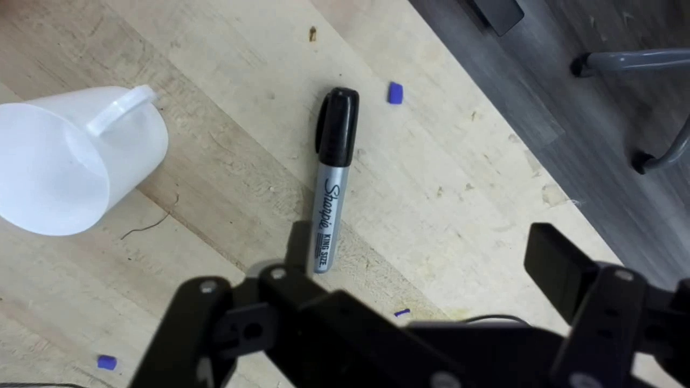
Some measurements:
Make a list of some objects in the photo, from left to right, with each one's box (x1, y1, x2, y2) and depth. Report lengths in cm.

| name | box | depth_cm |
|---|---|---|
| white mug | [0, 85, 168, 235] | 20.4 |
| small blue piece | [98, 355, 117, 370] | 35.7 |
| black Sharpie marker | [309, 87, 359, 273] | 25.7 |
| small blue piece | [388, 81, 403, 105] | 26.5 |
| gray metal chair | [570, 48, 690, 174] | 111.2 |

